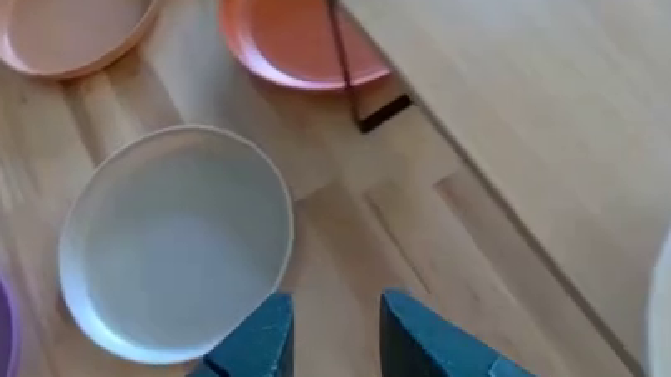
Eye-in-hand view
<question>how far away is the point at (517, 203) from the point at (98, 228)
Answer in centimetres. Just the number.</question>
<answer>32.7</answer>
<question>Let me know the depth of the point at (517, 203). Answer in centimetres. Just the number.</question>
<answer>23.9</answer>
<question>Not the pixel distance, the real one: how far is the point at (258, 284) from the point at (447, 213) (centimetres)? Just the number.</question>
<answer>14.6</answer>
